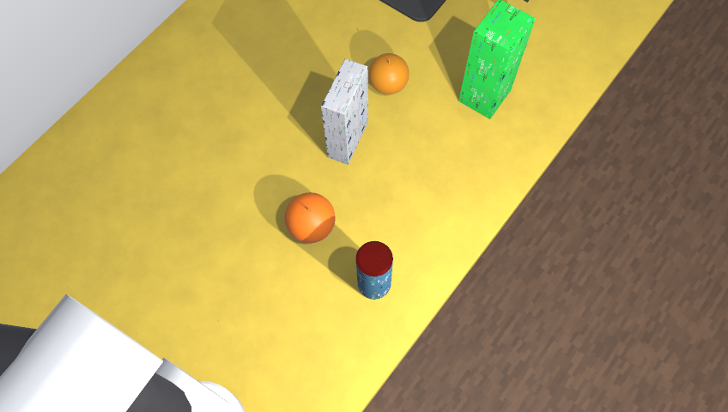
the box located at (494, 57) z distance from camera	42 in.
dist the surface at (355, 115) to the can located at (374, 269)	10 in.
the can located at (374, 269) depth (from camera)	39 in.
viewer distance to the surface at (500, 18)	42 in.
the surface at (488, 183) distance from viewpoint	46 in.
camera proximity the surface at (589, 383) vs the surface at (341, 24)	The surface at (341, 24).
the surface at (530, 310) distance to camera	69 in.
the surface at (194, 14) or the surface at (355, 115) in front	The surface at (355, 115).
